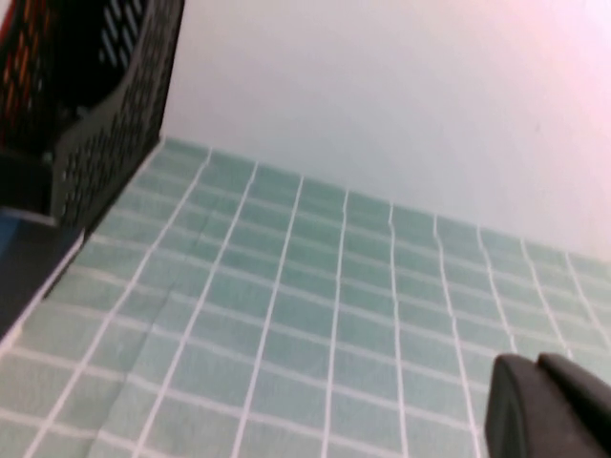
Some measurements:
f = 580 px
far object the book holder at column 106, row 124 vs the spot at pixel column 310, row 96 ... the spot at pixel column 310, row 96
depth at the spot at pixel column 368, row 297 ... 44.9cm
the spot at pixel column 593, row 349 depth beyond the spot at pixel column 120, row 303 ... 10.3cm
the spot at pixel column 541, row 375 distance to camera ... 10.1cm
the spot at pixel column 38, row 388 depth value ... 30.6cm
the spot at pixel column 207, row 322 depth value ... 37.8cm
